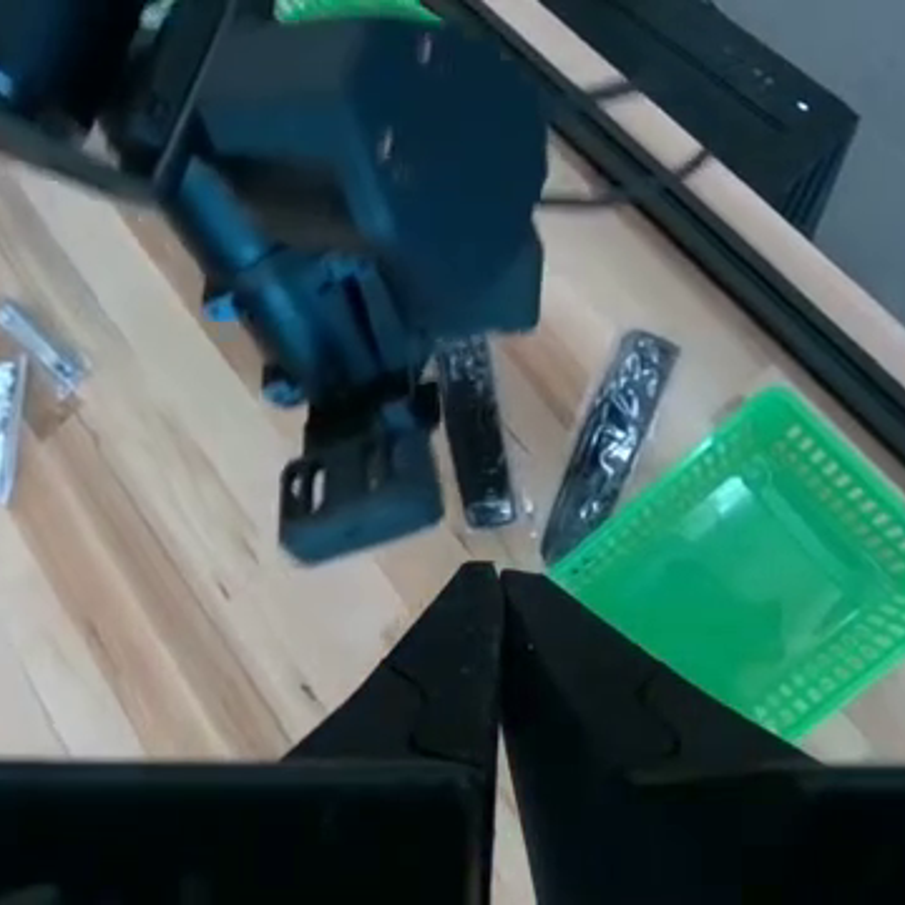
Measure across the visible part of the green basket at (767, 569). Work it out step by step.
True size ~ 11.2 cm
Edge pixels: (673, 469), (863, 687)
Apparent size = sqrt((863 - 673)**2 + (687 - 469)**2) = 289 px
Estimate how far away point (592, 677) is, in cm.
7.2
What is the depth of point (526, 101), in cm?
21.5
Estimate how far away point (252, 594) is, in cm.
46.1
